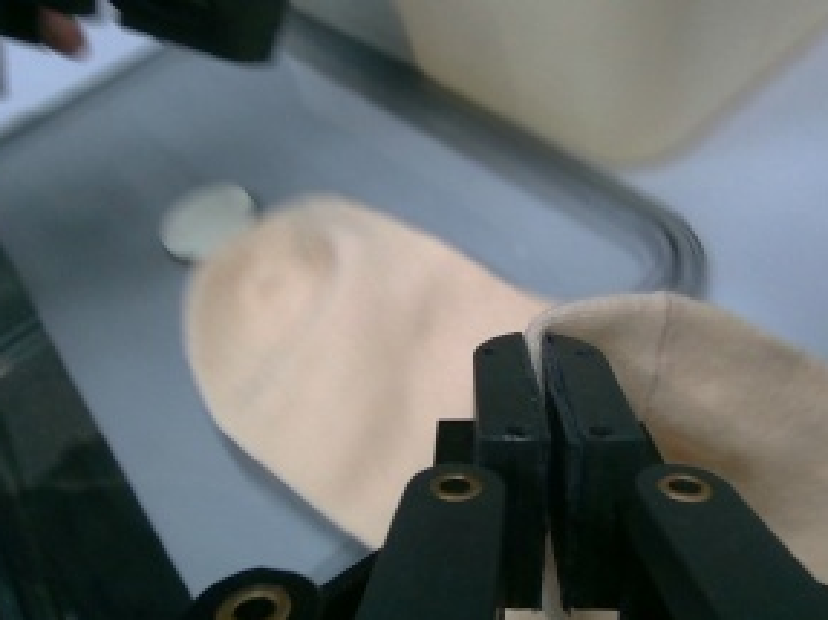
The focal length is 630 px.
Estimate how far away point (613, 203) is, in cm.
19.8
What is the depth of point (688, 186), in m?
0.20
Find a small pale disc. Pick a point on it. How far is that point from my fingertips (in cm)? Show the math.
Where the fingertips would meet: pixel (529, 382), depth ≈ 11.2 cm
Small pale disc: pixel (209, 220), depth ≈ 22.6 cm
Forward = object depth - fingertip depth = 22.6 - 11.2 = 11.4 cm
Right of the fingertips ≈ -10.7 cm
Down from the fingertips ≈ -5.2 cm
Straight-line distance = √(forward² + right² + down²) = √(11.4² + (-10.7)² + (-5.2)²) = 16.5 cm
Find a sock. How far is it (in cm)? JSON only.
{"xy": [333, 333], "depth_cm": 17.0}
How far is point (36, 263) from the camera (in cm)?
23.8
